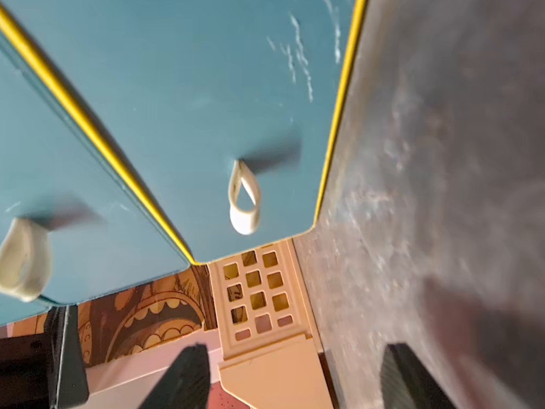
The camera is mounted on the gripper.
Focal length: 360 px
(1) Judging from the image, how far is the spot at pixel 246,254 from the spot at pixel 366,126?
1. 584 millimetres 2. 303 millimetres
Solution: 2.
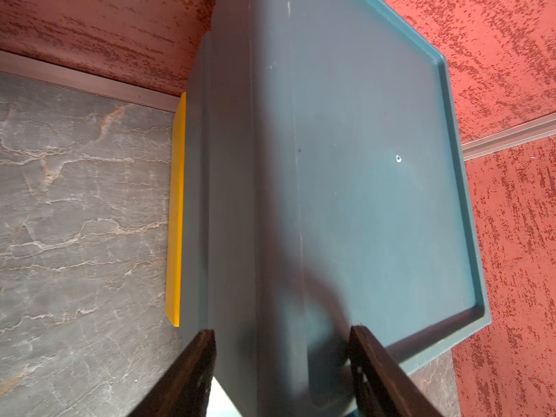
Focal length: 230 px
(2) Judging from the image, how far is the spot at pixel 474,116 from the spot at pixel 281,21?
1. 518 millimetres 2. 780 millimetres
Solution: 1.
